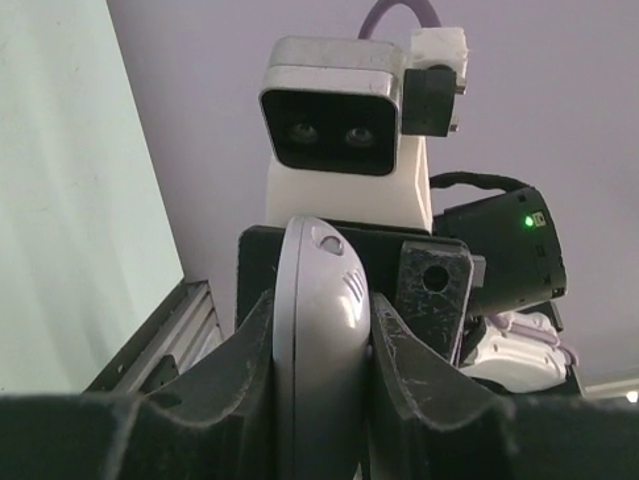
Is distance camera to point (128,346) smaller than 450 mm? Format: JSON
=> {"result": false}
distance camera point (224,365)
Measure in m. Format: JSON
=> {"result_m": 0.091}
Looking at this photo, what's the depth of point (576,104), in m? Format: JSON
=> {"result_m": 0.723}
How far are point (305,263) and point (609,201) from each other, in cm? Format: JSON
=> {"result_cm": 79.1}
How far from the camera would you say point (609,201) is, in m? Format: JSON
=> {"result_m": 0.760}
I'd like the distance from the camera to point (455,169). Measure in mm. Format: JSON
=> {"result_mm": 763}
